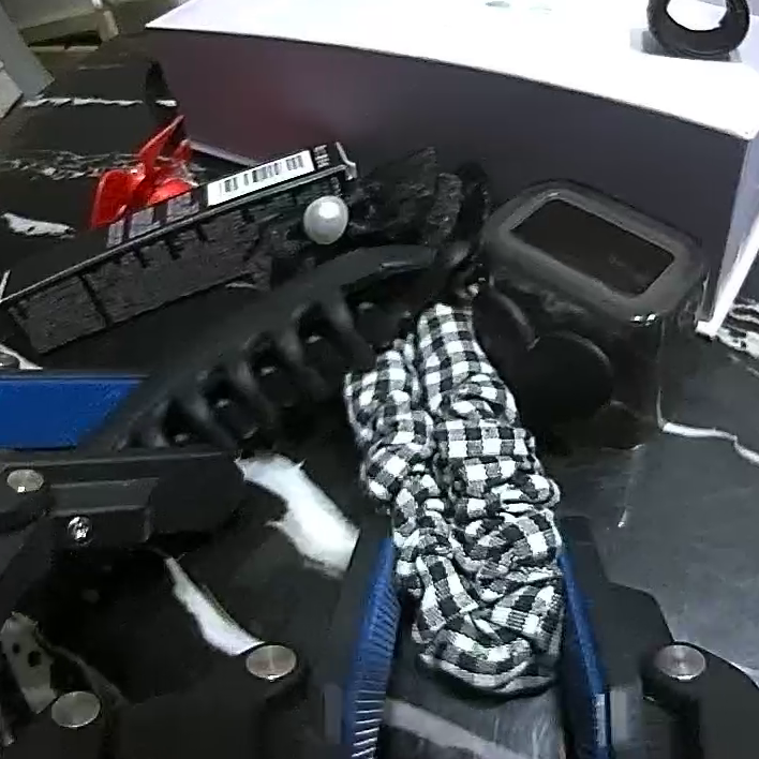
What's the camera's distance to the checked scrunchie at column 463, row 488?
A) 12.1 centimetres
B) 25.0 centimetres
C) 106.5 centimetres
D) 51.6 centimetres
A) 12.1 centimetres
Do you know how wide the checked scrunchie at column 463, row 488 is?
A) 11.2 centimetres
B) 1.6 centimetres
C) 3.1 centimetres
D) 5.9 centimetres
C) 3.1 centimetres
